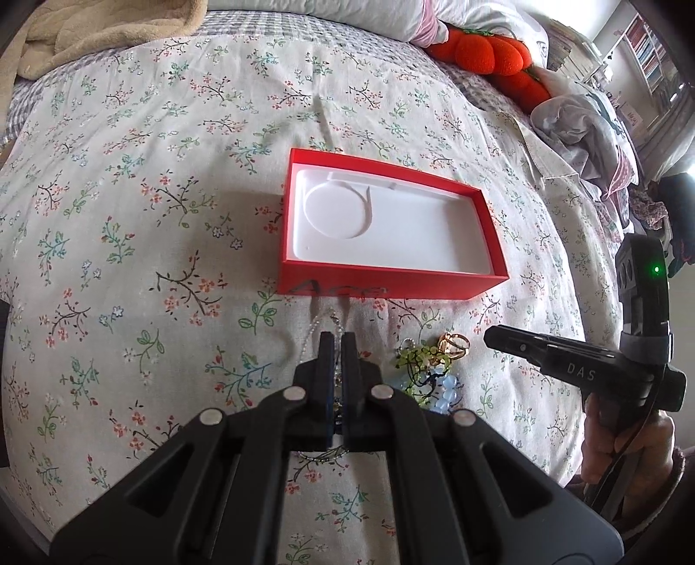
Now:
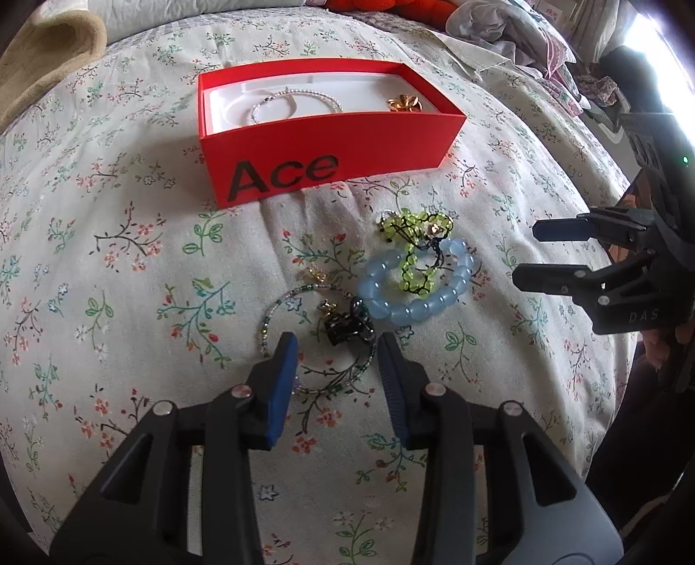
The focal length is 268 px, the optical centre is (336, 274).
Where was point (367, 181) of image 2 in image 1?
[404, 305]
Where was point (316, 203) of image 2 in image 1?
[357, 317]
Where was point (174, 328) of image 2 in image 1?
[218, 384]
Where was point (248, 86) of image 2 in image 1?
[334, 175]
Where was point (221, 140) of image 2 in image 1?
[300, 266]
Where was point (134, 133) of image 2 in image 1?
[209, 155]
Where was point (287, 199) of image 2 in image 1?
[335, 303]
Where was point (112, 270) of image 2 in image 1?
[171, 316]
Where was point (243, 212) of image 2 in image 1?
[296, 305]
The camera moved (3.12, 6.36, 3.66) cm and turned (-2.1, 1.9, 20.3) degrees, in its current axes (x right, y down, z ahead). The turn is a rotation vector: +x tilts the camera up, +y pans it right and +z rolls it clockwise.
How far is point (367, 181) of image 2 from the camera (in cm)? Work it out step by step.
In image 1: (404, 305)
Lens distortion: small
With the camera's turn undone = (404, 305) rotated by (2.1, -1.9, -20.3) degrees = (399, 271)
Disparity in y = 271 − 181 = 90 px
Pixels from centre = 271 − 274 = -3 px
Depth = (focal length × move down − pixels from centre × move ahead) / disparity = (268 × 6.36 − (-3) × 3.66) / 90 = (1704.48 − (-10.98)) / 90 = 1715.46 / 90 = 19.1 cm
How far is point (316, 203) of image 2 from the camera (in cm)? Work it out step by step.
In image 1: (357, 317)
Lens distortion: small
With the camera's turn undone = (357, 317) rotated by (2.1, -1.9, -20.3) degrees = (360, 299)
Disparity in y = 299 − 203 = 96 px
Pixels from centre = 299 − 274 = 25 px
Depth = (focal length × move down − pixels from centre × move ahead) / disparity = (268 × 6.36 − 25 × 3.66) / 96 = (1704.48 − 91.5) / 96 = 1612.98 / 96 = 16.8 cm
